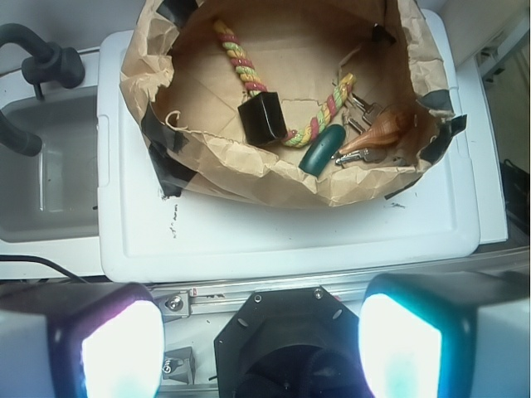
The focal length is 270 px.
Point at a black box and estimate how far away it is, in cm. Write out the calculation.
Location: (263, 116)
Endpoints: (256, 95), (269, 143)
Apparent size = √((269 − 256)² + (143 − 95)²) = 50 px
Real size ≈ 4.7 cm
Distance = focal length × real size ÷ apparent size = 270 × 4.7 ÷ 50 = 25.4 cm
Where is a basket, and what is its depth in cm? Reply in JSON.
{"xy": [250, 174], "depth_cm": 18.8}
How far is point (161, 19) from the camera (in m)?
0.21
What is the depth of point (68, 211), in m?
0.30
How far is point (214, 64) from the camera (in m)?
0.31
